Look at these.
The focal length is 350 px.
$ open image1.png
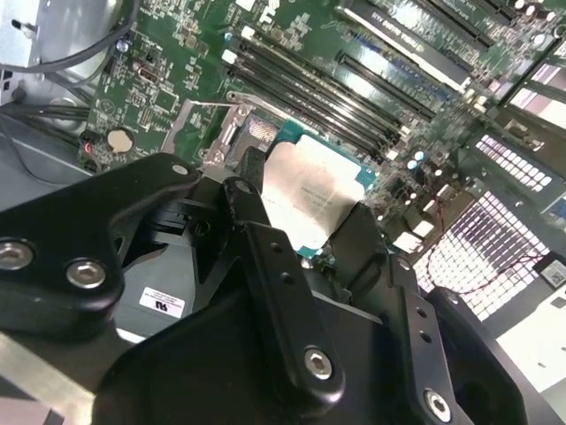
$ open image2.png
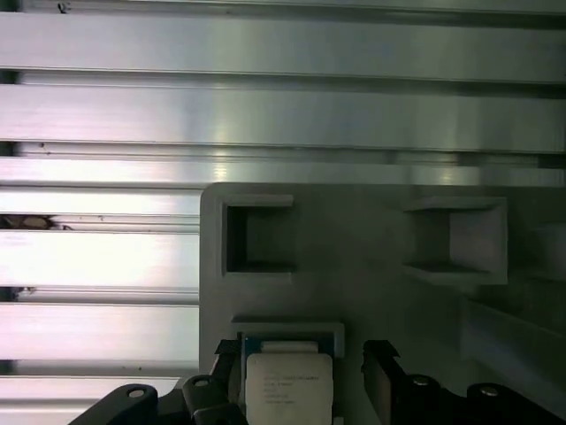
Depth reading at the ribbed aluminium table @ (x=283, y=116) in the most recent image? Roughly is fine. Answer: The camera is 193 millimeters from the ribbed aluminium table @ (x=283, y=116) in the most recent image.
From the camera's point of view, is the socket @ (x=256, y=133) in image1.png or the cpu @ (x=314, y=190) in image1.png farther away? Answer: The socket, I'd say.
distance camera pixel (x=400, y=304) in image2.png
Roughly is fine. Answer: Pixel (x=400, y=304) in image2.png sits about 189 millimeters away.
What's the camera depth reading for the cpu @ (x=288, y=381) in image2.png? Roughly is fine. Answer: The camera is 172 millimeters from the cpu @ (x=288, y=381) in image2.png.
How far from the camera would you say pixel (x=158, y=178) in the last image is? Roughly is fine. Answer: Its depth is about 192 millimeters.
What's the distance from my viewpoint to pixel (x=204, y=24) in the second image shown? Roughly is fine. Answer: The depth is 192 millimeters.
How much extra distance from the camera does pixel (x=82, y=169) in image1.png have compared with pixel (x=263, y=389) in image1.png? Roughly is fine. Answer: It's 245 millimeters farther away.
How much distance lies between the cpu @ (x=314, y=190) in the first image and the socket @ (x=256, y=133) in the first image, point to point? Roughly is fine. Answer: Just about 163 millimeters.
